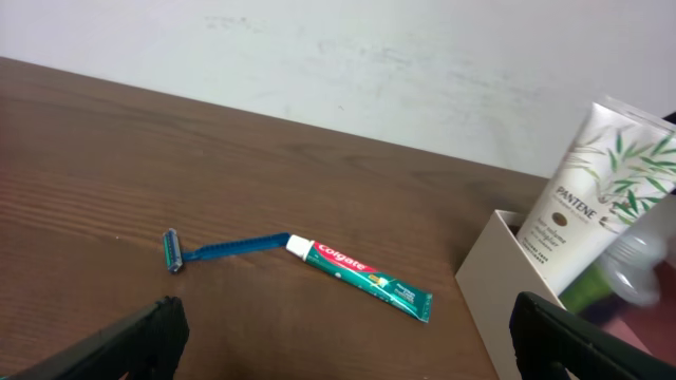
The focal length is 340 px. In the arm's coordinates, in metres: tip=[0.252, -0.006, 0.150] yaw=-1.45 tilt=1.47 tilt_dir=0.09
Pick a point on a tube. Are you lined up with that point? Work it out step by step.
Tube: at (614, 178)
Spot straight below the gripper: below the image
Error right in the image ≈ 0.192 m
Error up in the image ≈ 0.140 m
Image right, in the arm's axes = (cos(yaw), sin(yaw)) = (cos(-1.45), sin(-1.45)) = (0.121, -0.993)
Image up, in the arm's axes = (-sin(yaw), cos(yaw)) = (0.993, 0.121)
Move = error right * image right + error up * image up = 0.192 * (0.121, -0.993) + 0.140 * (0.993, 0.121) = (0.162, -0.174) m
Target = tip + move = (0.252, -0.006) + (0.162, -0.174) = (0.414, -0.180) m
Distance to move = sqrt(0.162^2 + (-0.174)^2) = 0.238 m
Lined up (within 0.02 m)? 0.238 >= 0.02, so no
